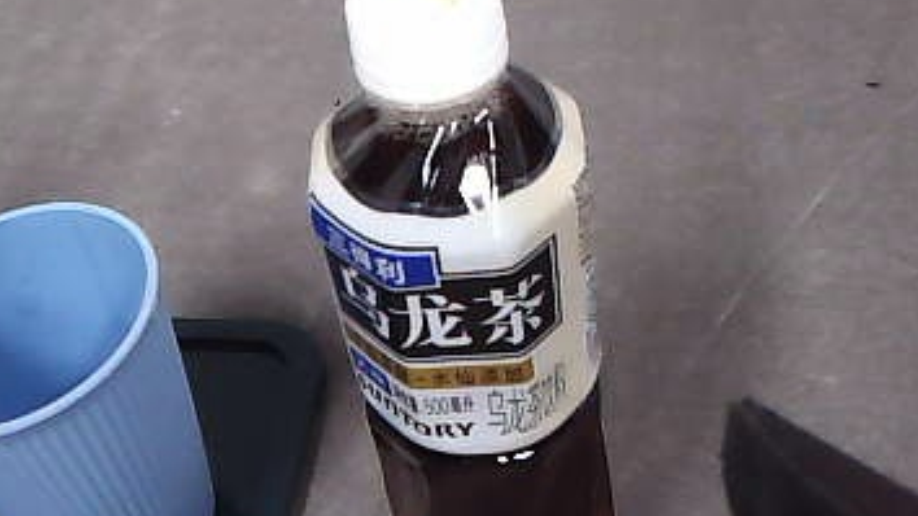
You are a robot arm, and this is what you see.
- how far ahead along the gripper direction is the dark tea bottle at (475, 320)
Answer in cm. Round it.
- 11 centimetres
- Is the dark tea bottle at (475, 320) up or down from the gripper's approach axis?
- down
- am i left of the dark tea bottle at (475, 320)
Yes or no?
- yes
